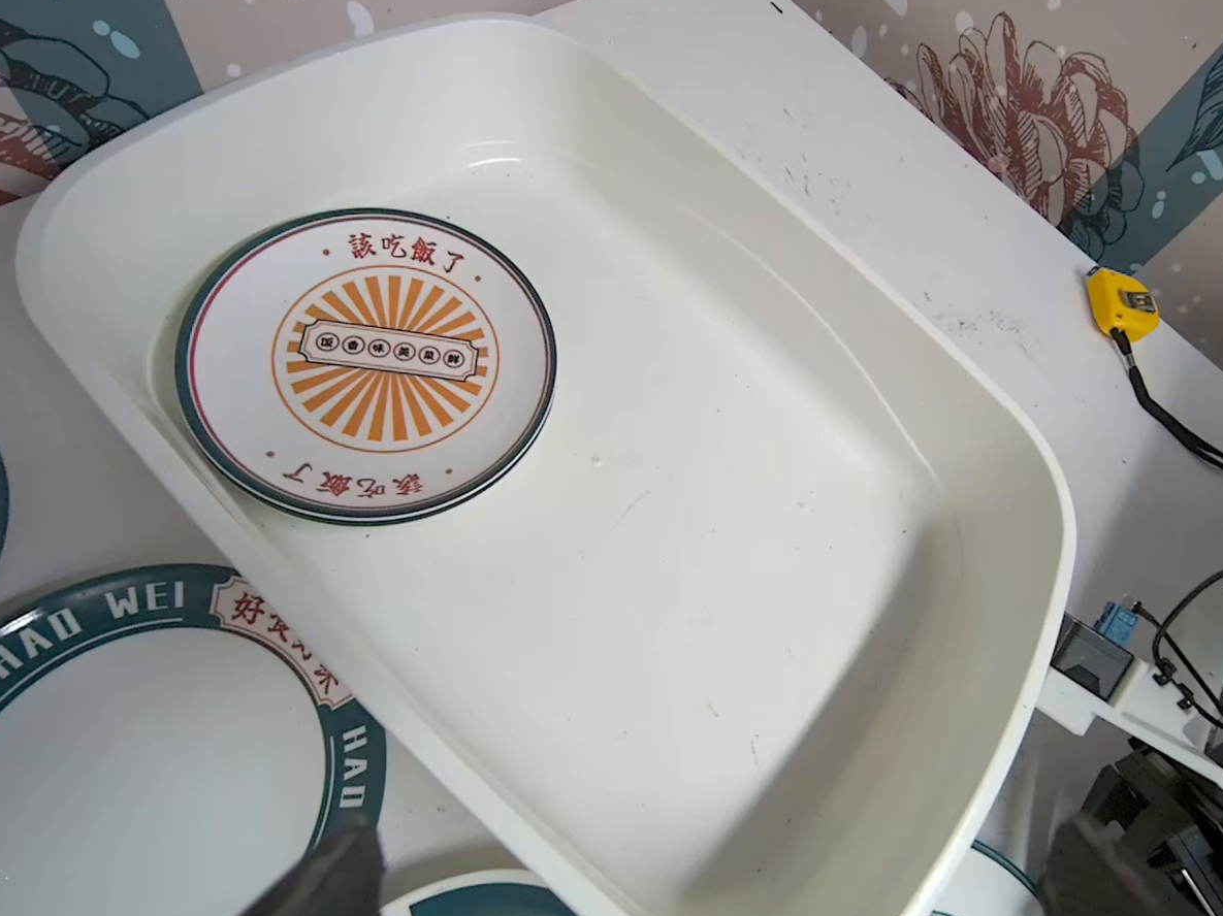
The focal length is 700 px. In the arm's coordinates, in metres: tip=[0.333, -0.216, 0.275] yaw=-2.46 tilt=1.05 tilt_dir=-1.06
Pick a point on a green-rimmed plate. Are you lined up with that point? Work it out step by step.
Green-rimmed plate: pixel (115, 763)
Spot straight below the gripper: (575, 886)
Offset right in the image ≈ -0.179 m
Offset up in the image ≈ 0.042 m
Image right, in the arm's axes = (cos(yaw), sin(yaw)) = (cos(-2.46), sin(-2.46)) = (-0.777, -0.630)
Image up, in the arm's axes = (-sin(yaw), cos(yaw)) = (0.630, -0.777)
Move = offset right × image right + offset up × image up = -0.179 × (-0.777, -0.630) + 0.042 × (0.630, -0.777) = (0.166, 0.080) m
Goal = tip + move = (0.333, -0.216) + (0.166, 0.080) = (0.499, -0.136) m
Length of the move = √(0.166² + 0.080²) = 0.184 m
Lined up (within 0.02 m)? 0.184 ≥ 0.02, so no
